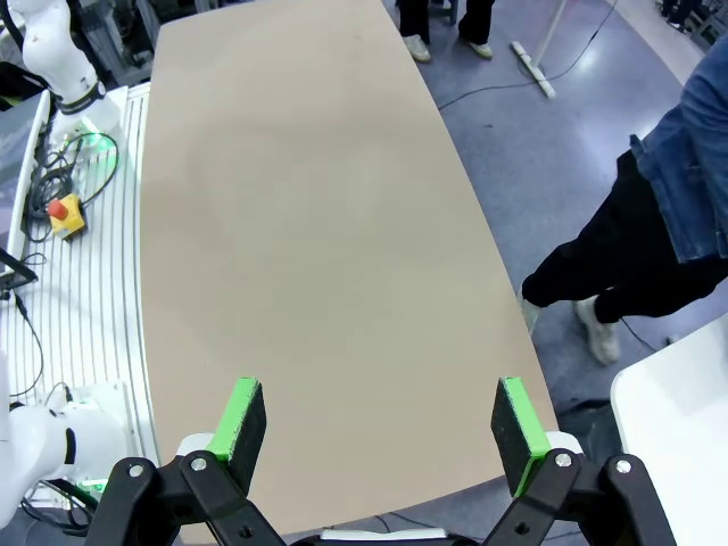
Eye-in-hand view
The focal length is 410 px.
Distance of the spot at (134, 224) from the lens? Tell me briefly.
81.2 cm or so.
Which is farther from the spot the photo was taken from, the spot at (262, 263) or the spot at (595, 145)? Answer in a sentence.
The more distant is the spot at (595, 145).
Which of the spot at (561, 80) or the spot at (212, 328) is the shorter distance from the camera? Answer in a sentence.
Pretty sure it's the spot at (212, 328).
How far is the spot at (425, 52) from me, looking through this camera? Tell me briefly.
201.9 cm.
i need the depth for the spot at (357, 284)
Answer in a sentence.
That's 63.9 cm.
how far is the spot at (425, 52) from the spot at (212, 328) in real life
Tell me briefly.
Around 202.6 cm.
